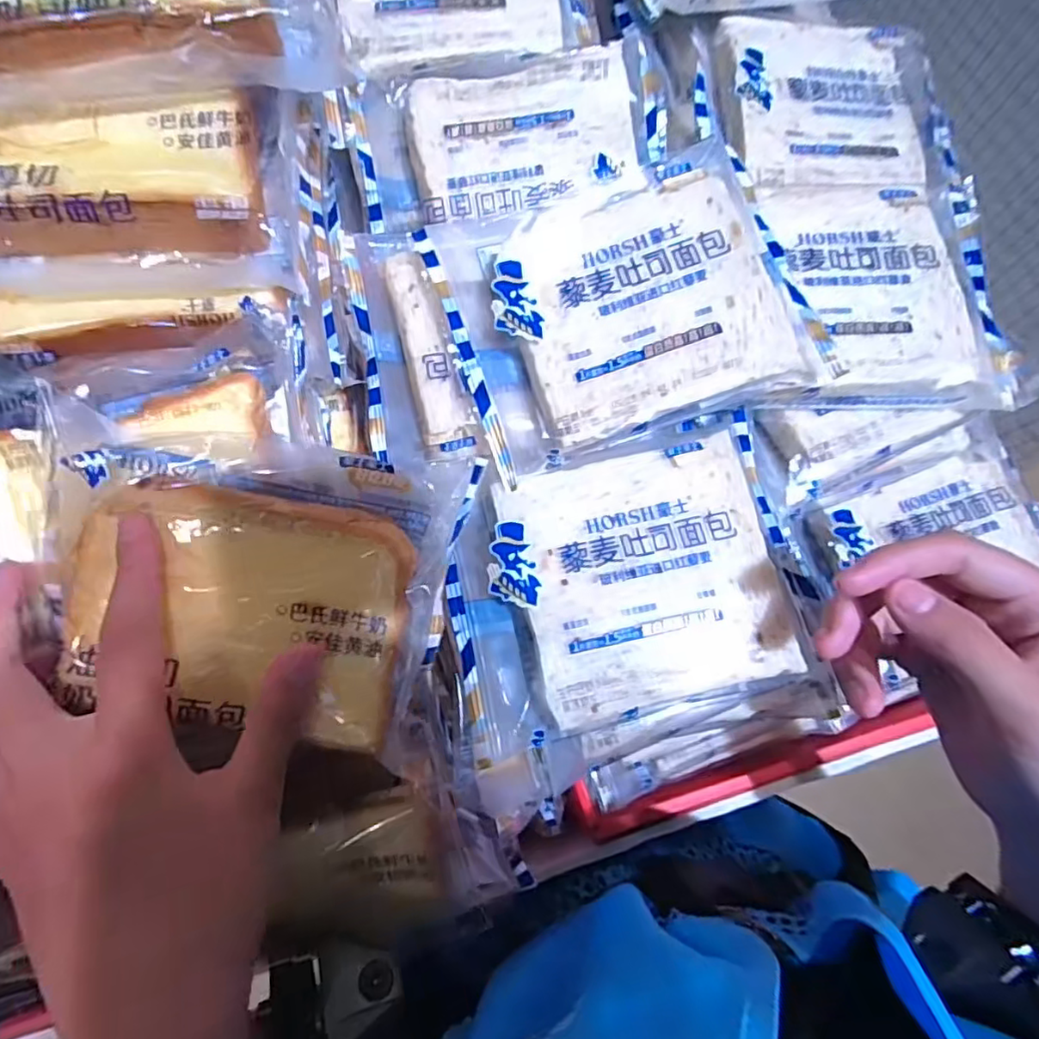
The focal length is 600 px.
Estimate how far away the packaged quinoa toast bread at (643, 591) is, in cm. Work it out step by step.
Endpoints: (456, 644), (785, 576)
Physical size: about 13.9 cm
Size in pixels = sqrt((785 - 456)^2 + (644 - 576)^2) = 336 px
Distance from the camera = focal length * physical size / size in pixels = 600 * 13.9 / 336 = 24.8 cm
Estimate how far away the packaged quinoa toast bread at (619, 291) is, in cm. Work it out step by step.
Endpoints: (456, 367), (774, 266)
Physical size: about 13.7 cm
Size in pixels = sqrt((774 - 456)^2 + (367 - 266)^2) = 334 px
Distance from the camera = focal length * physical size / size in pixels = 600 * 13.7 / 334 = 24.6 cm
